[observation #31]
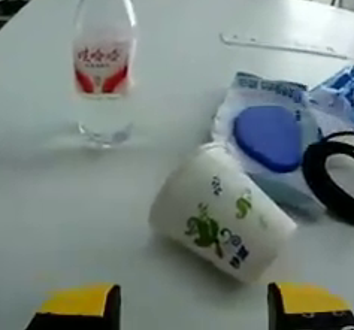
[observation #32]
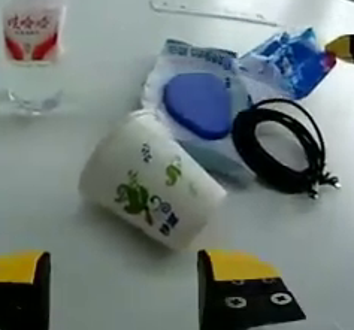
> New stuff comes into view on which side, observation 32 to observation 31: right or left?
left
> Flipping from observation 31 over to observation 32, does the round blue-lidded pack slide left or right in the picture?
left
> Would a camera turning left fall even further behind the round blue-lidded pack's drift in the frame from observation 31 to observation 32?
no
